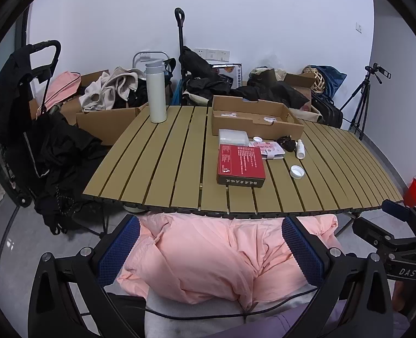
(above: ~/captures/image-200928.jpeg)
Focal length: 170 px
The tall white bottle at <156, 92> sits 50.3 centimeters from the camera.
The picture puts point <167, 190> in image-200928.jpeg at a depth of 35.4 centimeters.
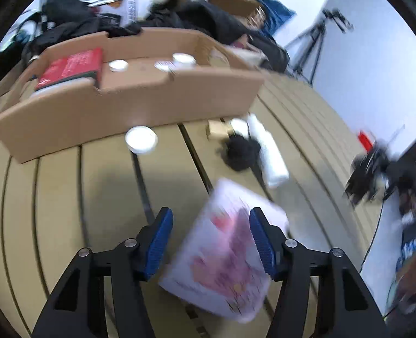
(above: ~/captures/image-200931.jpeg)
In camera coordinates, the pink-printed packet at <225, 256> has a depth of 11.9 centimeters.
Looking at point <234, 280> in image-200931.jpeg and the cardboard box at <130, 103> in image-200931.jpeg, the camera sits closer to point <234, 280> in image-200931.jpeg.
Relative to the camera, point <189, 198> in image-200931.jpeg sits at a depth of 14.5 centimeters.
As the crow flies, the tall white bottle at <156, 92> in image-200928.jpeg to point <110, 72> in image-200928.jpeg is 95.4 centimeters.
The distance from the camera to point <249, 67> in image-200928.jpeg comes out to 102.7 centimeters.
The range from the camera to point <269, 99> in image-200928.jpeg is 71.6 centimeters.
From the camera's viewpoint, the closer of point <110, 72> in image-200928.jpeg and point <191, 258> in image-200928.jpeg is point <191, 258> in image-200928.jpeg.
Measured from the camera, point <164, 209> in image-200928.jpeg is 32.3 centimeters away.
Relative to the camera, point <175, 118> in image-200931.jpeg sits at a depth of 17.6 centimeters.
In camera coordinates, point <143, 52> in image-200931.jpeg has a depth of 24.7 centimeters.
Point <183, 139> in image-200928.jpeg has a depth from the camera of 50.1 centimeters.
